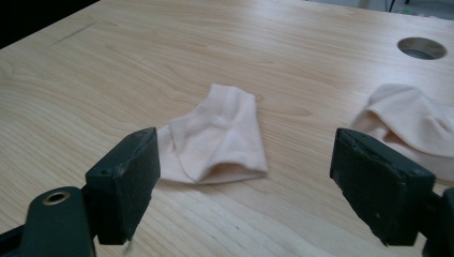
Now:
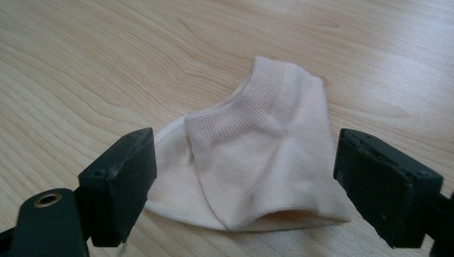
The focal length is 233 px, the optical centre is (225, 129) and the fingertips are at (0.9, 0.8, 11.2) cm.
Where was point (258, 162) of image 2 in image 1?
[213, 145]
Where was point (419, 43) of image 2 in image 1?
[323, 70]
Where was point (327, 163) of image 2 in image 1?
[254, 141]
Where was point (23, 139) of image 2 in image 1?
[62, 147]
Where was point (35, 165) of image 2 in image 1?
[72, 161]
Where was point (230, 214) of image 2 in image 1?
[197, 174]
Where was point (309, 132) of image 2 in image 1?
[244, 125]
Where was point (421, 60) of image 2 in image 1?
[323, 81]
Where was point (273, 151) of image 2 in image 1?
[222, 137]
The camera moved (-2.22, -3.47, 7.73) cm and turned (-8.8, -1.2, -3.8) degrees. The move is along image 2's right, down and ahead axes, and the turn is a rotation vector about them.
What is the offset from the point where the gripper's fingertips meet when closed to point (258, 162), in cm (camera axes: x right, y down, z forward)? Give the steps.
In image 1: (213, 145)
Lens distortion: small
With the camera's turn undone = (213, 145) rotated by (8.8, 1.2, 3.8) degrees = (218, 108)
Shift in y = 108 - 162 = -54 px
Pixels from centre = 108 - 129 = -21 px
Depth = (focal length * move down - pixels from centre * move ahead) / shift = (233 * (-3.47) - (-21) * 7.73) / (-54) = (-808.51 - (-162.33)) / (-54) = -646.18 / (-54) = 12.0 cm
Right of the camera = (x - centre x) * depth / focal length = (258 - 225) * 12.0 / 233 = 1.7 cm
Down from the camera = (y - centre y) * depth / focal length = (162 - 129) * 12.0 / 233 = 1.7 cm
From the fingertips = (right, down, depth) - fingertips = (1.7, 1.7, 12.0) - (0.9, 0.8, 11.2) = (0.8, 0.9, 0.8) cm
Would closing now pinch that exact spot? maybe
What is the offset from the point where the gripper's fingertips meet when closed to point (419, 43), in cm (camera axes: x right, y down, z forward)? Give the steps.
In image 1: (323, 70)
Lens distortion: small
With the camera's turn undone = (323, 70) rotated by (8.8, 1.2, 3.8) degrees = (339, 37)
Shift in x = 339 - 419 = -80 px
Pixels from centre = 339 - 225 = 114 px
Depth = (focal length * move right - pixels from centre * move ahead) / shift = (233 * (-2.22) - 114 * 7.73) / (-80) = (-517.26 - 881.22) / (-80) = -1398.48 / (-80) = 17.5 cm
Right of the camera = (x - centre x) * depth / focal length = (419 - 225) * 17.5 / 233 = 14.6 cm
Down from the camera = (y - centre y) * depth / focal length = (43 - 129) * 17.5 / 233 = -6.5 cm
From the fingertips = (right, down, depth) - fingertips = (14.6, -6.5, 17.5) - (0.9, 0.8, 11.2) = (13.7, -7.3, 6.3) cm
Would closing now pinch that exact spot? no
